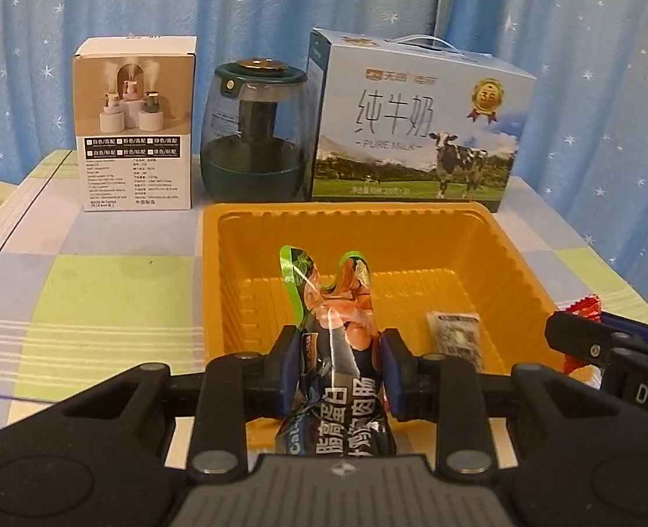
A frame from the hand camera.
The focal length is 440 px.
### The spot at x=444, y=226 or the spot at x=266, y=194: which one is farther away from the camera?
That's the spot at x=266, y=194.

### Assess if the spot at x=87, y=108 is at a larger distance from the camera than the spot at x=551, y=248. Yes or no?
no

### From the camera, how far is the orange tray seen at x=377, y=225?
The depth is 15.6 in.

### Which one is more in the foreground, the spot at x=91, y=140 or the spot at x=577, y=94?
The spot at x=91, y=140, by the look of it.

